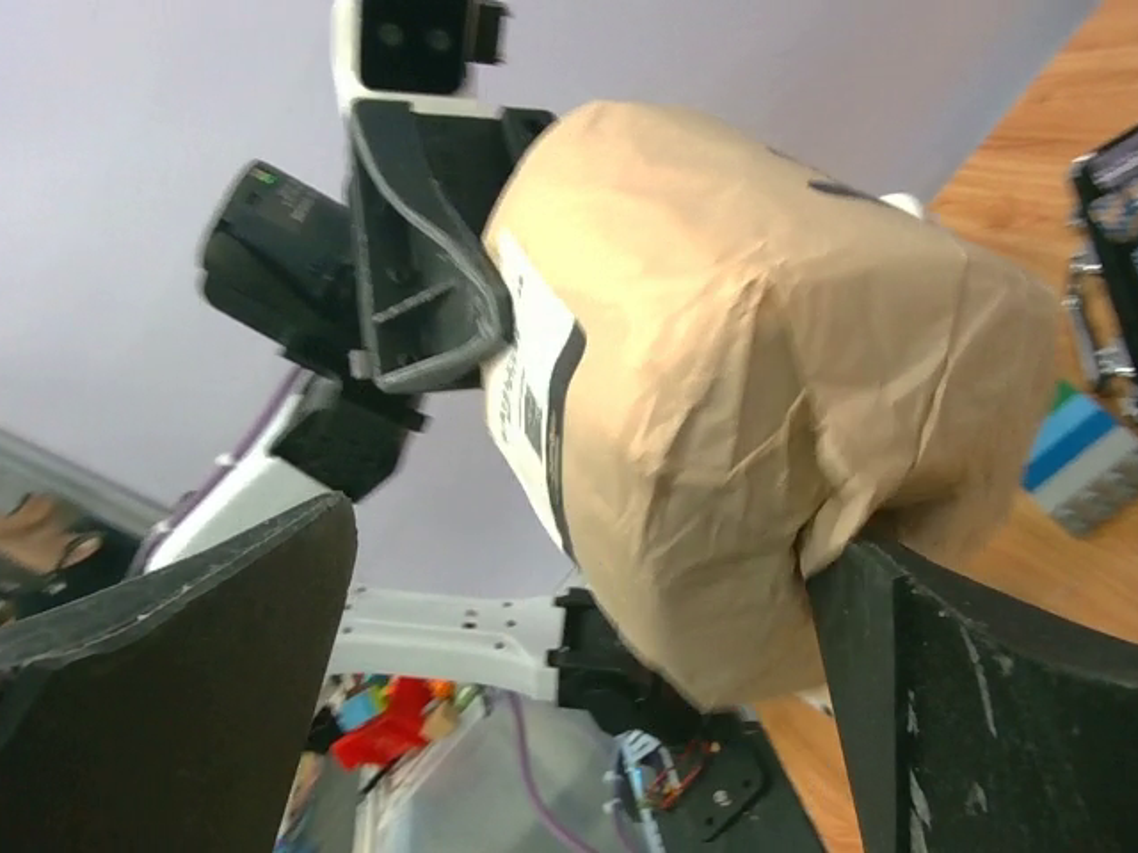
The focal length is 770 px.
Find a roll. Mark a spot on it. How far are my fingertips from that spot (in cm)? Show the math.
Where the fingertips would meet: pixel (575, 514), depth ~ 14.9 cm
Roll: pixel (747, 374), depth ~ 11.8 cm
Ahead = object depth - fingertip depth = 11.8 - 14.9 = -3.1 cm
Right of the fingertips ~ 2.8 cm
Down from the fingertips ~ -2.5 cm
Straight-line distance = sqrt(ahead**2 + right**2 + down**2) = sqrt((-3.1)**2 + 2.8**2 + (-2.5)**2) = 4.9 cm
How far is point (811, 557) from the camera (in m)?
0.134
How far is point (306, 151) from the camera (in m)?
0.675
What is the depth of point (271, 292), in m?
0.334
